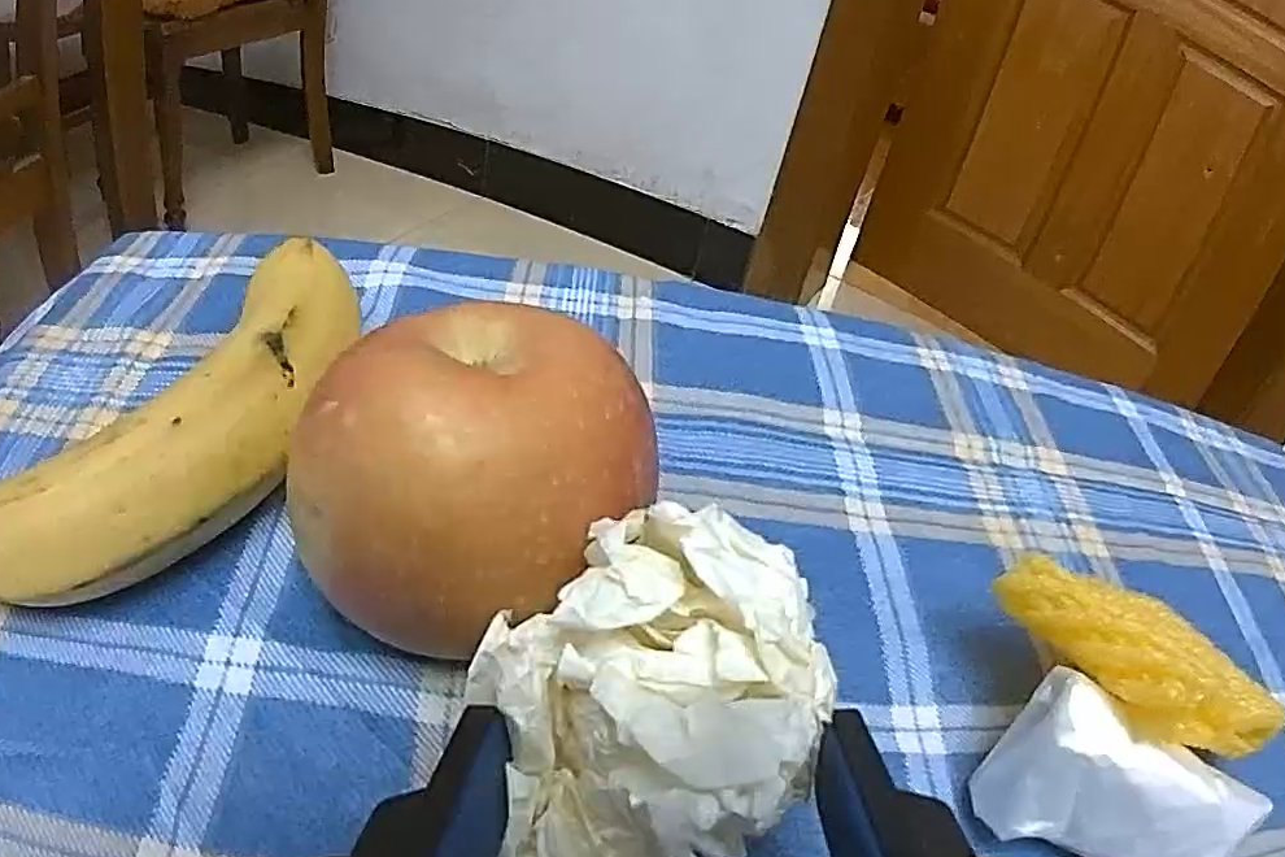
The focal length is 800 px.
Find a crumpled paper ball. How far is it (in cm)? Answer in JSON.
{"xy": [670, 717], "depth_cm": 10.5}
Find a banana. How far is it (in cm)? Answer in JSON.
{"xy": [151, 470], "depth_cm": 13.5}
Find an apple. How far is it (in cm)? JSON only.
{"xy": [469, 470], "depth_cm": 11.9}
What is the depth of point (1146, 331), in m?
1.30
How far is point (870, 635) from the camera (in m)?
0.19
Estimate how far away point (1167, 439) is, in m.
0.30
